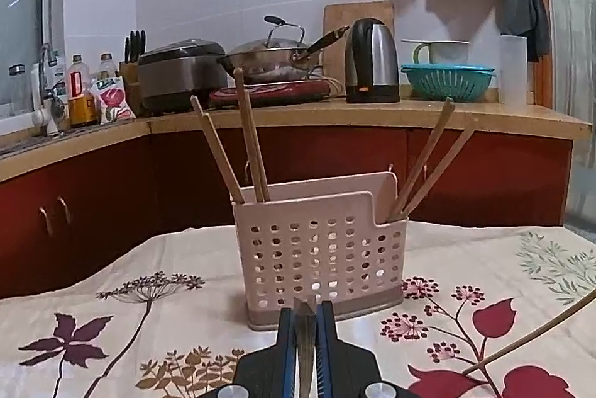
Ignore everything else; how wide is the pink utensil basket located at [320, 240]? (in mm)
Around 181 millimeters, I'd say.
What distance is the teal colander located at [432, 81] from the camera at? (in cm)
Approximately 101.7 centimeters.
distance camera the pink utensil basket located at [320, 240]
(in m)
Roughly 0.391 meters.
